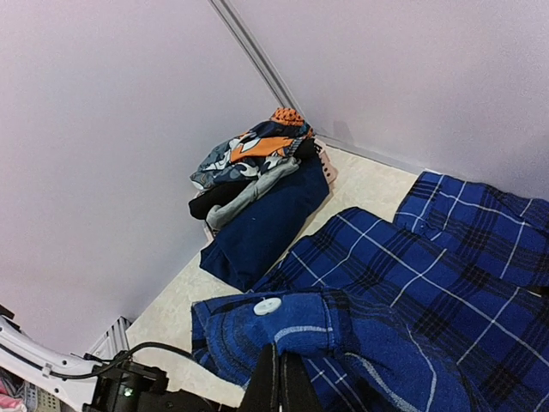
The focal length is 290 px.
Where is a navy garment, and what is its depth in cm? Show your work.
Position in the image: (252, 242)
Edges: (217, 276), (322, 172)
Apparent span = sqrt((322 - 217)^2 + (276 - 172)^2) = 148 px
True span: about 28.5 cm
Distance = focal length * true span / apparent span = 290 * 28.5 / 148 = 55.8 cm
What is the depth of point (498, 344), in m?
0.251
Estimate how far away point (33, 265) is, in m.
0.514
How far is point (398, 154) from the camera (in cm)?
54.1
